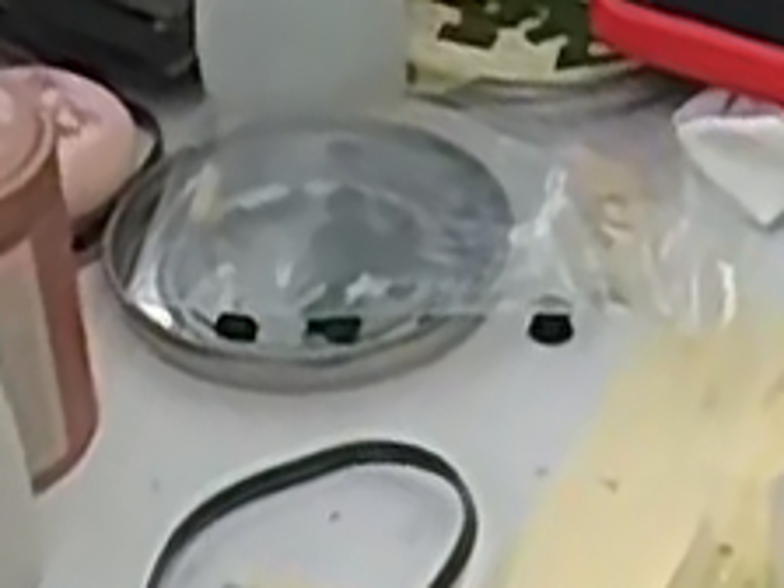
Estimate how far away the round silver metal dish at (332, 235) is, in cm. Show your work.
Opposite edges: (106, 276), (513, 217)
True size ≈ 8.2 cm
Size in pixels = √((513 - 106)² + (276 - 217)²) = 411 px
Focal length ≈ 2140 px
Depth = focal length × true size / size in pixels = 2140 × 8.2 / 411 = 42.7 cm
